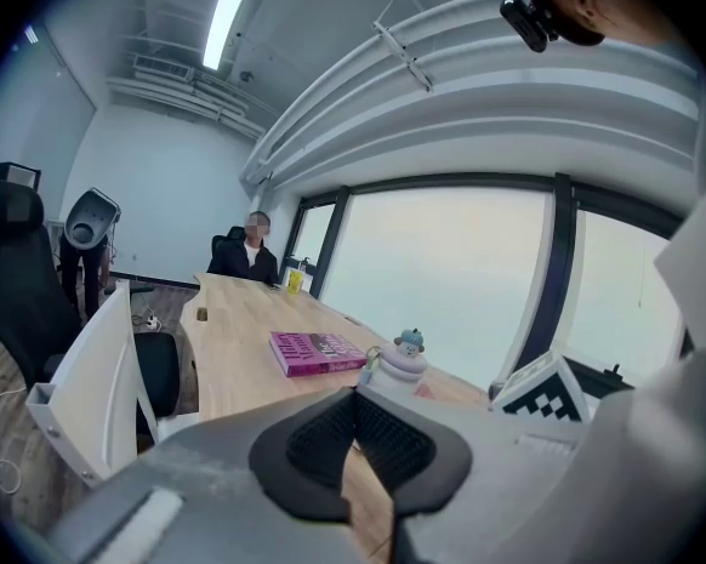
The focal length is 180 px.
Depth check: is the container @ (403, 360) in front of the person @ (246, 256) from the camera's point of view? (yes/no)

yes

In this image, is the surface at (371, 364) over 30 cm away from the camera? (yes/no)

no

